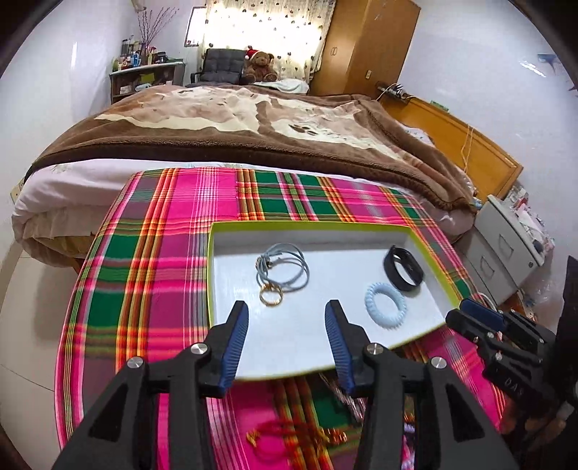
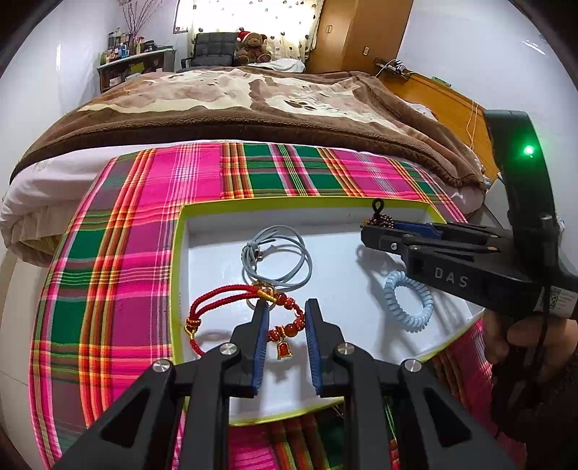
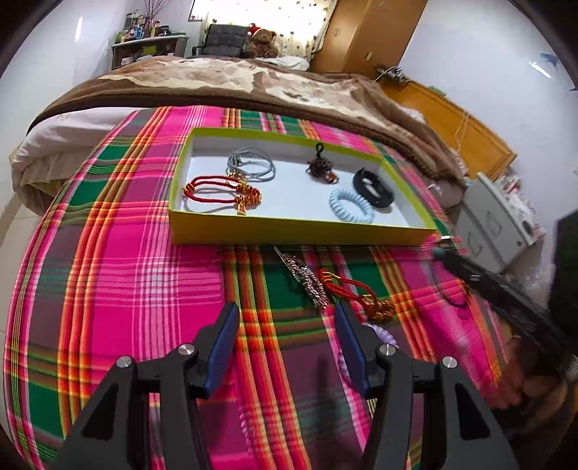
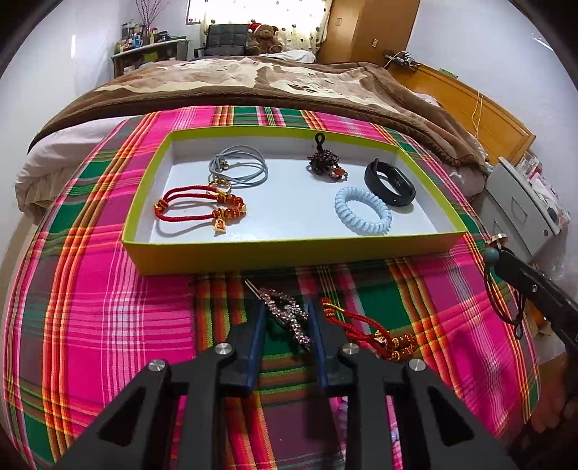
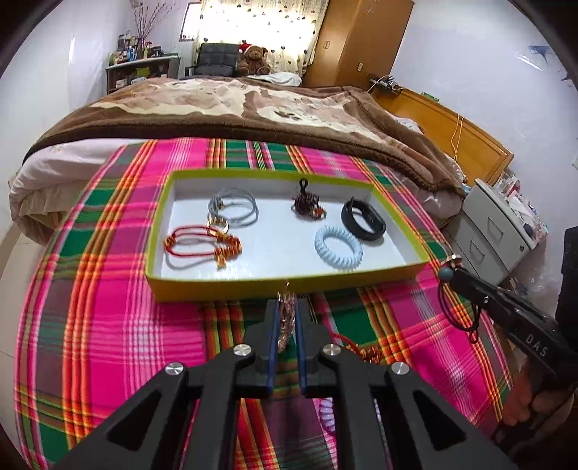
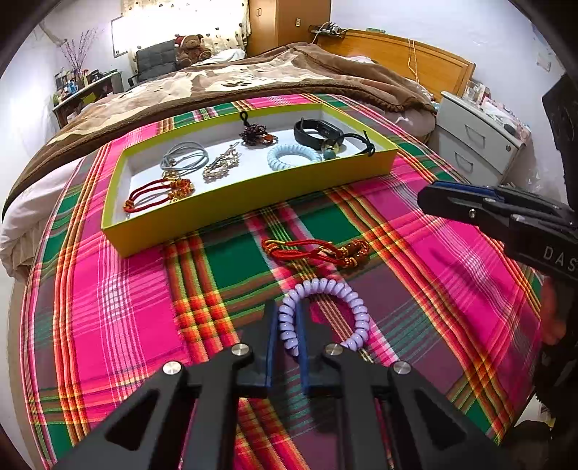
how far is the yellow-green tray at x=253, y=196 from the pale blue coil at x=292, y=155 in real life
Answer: 3.6 inches or so.
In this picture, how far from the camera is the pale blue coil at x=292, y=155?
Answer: Depth: 8.7 inches.
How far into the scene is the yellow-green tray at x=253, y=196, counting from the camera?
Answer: Close to 6.3 inches.
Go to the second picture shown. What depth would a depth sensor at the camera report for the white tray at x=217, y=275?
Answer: Somewhere near 6.2 inches.
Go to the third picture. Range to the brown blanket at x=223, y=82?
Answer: I'd estimate 25.9 inches.
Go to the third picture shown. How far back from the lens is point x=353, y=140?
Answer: It's 15.5 inches away.
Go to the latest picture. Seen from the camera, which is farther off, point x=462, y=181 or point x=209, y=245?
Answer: I'd go with point x=462, y=181.
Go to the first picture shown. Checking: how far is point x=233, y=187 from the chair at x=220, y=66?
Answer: Best guess: 88.4 inches.
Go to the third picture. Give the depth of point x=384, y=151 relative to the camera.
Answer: Maybe 16.5 inches.
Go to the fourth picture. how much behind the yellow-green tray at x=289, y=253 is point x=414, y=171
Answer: 3.8 inches.
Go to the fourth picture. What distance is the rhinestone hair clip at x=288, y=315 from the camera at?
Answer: Roughly 4.8 inches from the viewpoint.
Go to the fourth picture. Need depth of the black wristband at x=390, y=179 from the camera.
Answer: Depth: 9.1 inches.
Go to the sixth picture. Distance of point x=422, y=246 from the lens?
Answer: The depth is 6.2 inches.
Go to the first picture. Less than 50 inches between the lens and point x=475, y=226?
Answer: Yes
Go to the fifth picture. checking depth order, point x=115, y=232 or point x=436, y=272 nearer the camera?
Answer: Going with point x=115, y=232.
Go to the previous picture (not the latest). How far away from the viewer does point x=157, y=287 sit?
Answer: Looks like 5.3 inches.
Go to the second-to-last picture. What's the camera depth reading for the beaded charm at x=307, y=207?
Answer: It's about 9.9 inches away.
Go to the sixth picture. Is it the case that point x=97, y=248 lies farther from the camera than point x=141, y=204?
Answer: No
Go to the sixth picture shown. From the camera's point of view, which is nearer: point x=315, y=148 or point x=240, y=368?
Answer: The closer one is point x=240, y=368.
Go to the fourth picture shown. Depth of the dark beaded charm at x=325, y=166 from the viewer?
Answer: Maybe 8.1 inches.
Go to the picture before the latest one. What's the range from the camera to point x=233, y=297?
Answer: It's roughly 6.5 inches from the lens.
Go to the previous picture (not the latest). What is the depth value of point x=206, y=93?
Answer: Close to 31.7 inches.
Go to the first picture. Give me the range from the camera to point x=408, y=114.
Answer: Roughly 53.5 inches.
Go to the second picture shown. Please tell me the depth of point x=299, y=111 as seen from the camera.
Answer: 25.2 inches, roughly.
